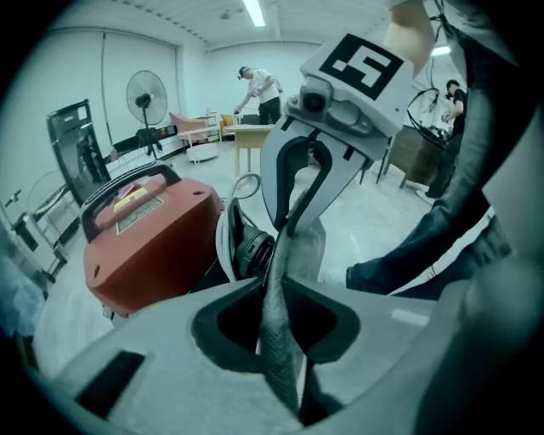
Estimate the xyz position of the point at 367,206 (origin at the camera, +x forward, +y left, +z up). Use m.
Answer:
(0.869, -0.755, 0.048)

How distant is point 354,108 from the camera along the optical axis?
0.256 ft

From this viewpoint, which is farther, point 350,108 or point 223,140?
point 223,140

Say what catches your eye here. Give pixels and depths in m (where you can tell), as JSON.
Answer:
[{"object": "grey bag", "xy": [302, 257]}, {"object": "pale floor", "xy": [374, 213], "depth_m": 0.809}, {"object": "red vacuum", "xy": [157, 242], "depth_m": 0.078}, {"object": "person", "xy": [259, 86]}, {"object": "black handle", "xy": [127, 180]}, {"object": "black refrigerator", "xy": [79, 140]}]

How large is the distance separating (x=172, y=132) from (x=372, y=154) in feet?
11.847

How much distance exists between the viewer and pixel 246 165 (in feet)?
4.781

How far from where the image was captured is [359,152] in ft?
0.313

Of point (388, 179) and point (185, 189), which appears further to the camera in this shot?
point (388, 179)

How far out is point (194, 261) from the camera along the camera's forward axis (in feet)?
0.352

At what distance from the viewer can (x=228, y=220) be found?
118mm

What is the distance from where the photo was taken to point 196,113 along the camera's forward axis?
8.095 feet

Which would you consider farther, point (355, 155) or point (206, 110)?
point (206, 110)

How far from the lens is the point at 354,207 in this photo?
33.76 inches

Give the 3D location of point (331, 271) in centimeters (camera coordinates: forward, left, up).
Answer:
(50.3, -26.5, -25.8)

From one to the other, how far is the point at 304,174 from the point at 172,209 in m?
1.304

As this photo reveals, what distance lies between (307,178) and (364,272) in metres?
0.996

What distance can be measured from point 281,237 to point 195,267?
3.55 inches

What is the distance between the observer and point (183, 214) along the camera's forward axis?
0.317 feet
